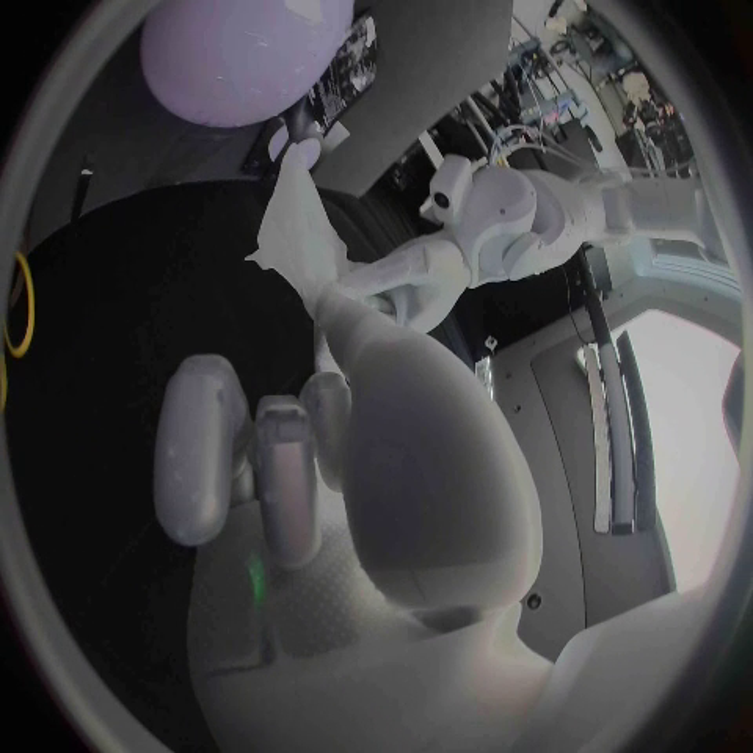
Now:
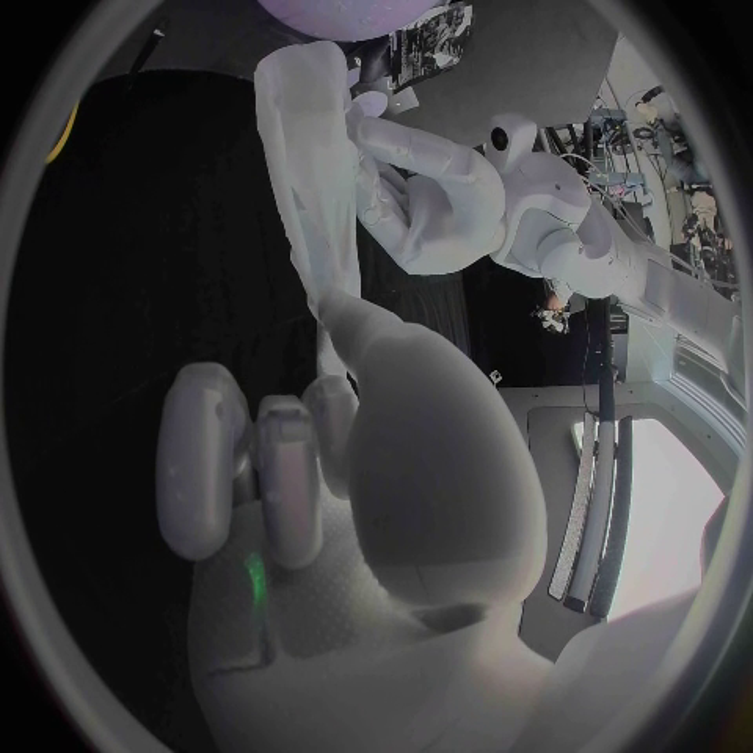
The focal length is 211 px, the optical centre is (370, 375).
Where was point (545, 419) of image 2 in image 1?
[547, 361]
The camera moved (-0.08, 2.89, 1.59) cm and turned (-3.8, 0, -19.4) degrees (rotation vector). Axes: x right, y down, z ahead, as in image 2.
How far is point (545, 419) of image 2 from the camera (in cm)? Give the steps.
In image 1: (547, 361)
Lens distortion: too large to triangulate
Depth by eye: about 174.3 cm
